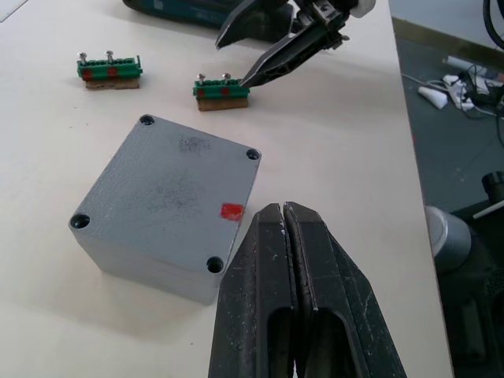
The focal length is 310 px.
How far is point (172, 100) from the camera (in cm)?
25.4
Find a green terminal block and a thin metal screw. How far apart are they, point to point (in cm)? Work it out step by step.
Green terminal block: at (216, 94), depth ≈ 25.3 cm
Thin metal screw: at (109, 53), depth ≈ 23.6 cm
Difference in the image plane ≈ 8.5 cm
Depth difference = 25.3 - 23.6 = 1.7 cm
Total distance = √(difference in the image plane² + depth difference²) = √(8.5² + 1.7²) = 8.7 cm
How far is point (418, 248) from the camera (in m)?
0.215
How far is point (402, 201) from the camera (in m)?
0.236
